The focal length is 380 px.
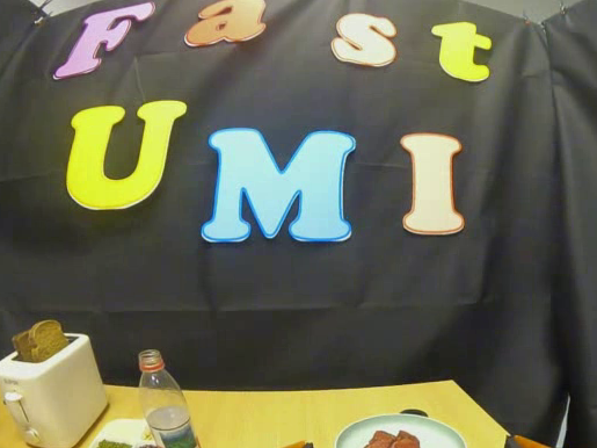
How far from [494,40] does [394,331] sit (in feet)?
3.582

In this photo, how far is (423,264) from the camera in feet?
2.859

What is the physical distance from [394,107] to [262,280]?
0.600 meters

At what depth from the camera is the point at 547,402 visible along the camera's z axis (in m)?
0.673

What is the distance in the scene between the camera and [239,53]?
0.947 metres

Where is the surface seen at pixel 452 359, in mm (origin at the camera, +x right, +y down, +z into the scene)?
(378, 382, 829)

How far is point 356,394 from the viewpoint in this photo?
0.695 metres

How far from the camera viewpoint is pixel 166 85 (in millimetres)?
917

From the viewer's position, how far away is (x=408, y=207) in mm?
899

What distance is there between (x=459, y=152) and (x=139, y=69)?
3.071 ft

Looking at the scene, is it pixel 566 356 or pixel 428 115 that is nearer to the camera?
pixel 566 356

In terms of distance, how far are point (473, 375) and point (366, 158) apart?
69.1 centimetres

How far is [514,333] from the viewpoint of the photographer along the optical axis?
783 millimetres

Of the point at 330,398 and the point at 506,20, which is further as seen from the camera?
the point at 506,20

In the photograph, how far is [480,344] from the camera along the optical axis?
83.2 centimetres

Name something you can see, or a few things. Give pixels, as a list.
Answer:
- white toaster (48, 394)
- water bottle (169, 428)

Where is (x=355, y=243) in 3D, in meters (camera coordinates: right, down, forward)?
(0.134, 0.051, 0.884)
